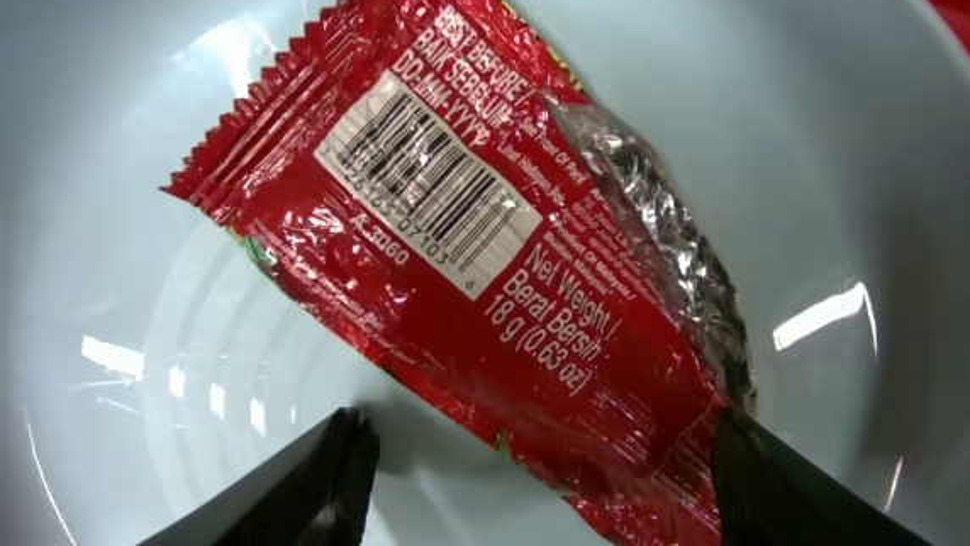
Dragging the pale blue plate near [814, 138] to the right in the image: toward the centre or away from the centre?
away from the centre
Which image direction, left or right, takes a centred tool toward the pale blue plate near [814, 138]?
right
